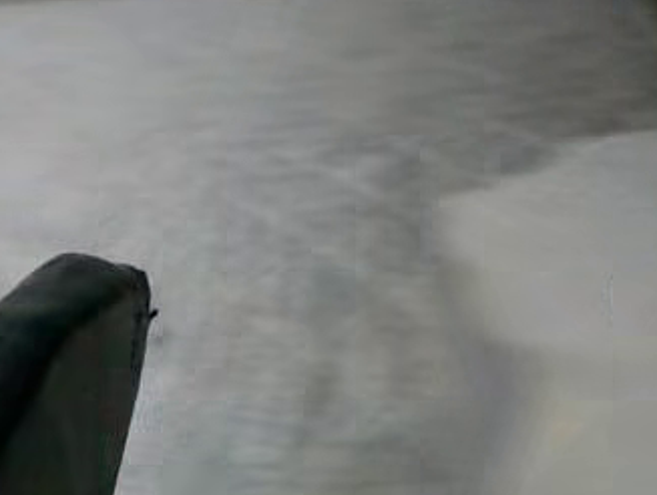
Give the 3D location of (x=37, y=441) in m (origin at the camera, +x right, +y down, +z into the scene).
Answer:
(-0.024, 0.016, 0.070)

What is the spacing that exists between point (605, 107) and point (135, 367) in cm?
85.1

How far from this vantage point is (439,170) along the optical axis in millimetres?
807

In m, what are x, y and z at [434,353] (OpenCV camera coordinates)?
(0.079, 0.078, 0.605)

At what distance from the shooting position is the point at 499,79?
951mm

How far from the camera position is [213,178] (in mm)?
837

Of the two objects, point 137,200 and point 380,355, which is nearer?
point 380,355

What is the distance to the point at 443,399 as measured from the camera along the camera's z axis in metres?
0.569

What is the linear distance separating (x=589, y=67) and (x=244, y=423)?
2.055ft

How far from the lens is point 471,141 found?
2.776 ft

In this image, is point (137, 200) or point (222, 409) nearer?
point (222, 409)

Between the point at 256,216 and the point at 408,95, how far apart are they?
27.6 centimetres

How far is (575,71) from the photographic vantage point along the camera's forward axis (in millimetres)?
945

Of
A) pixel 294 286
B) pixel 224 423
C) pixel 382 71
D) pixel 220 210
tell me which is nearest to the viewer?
pixel 224 423

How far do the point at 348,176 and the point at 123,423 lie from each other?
72.6 centimetres

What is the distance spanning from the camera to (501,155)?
2.689 ft

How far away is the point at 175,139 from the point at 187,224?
17.0 cm

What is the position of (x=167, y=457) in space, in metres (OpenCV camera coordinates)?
(-0.106, 0.139, 0.548)

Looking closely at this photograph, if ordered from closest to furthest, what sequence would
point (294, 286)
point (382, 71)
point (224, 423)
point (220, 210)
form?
point (224, 423)
point (294, 286)
point (220, 210)
point (382, 71)

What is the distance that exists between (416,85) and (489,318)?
0.543 metres

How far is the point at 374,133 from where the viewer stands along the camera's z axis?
87.7 cm

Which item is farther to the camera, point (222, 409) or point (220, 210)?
point (220, 210)

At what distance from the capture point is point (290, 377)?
59.9 cm
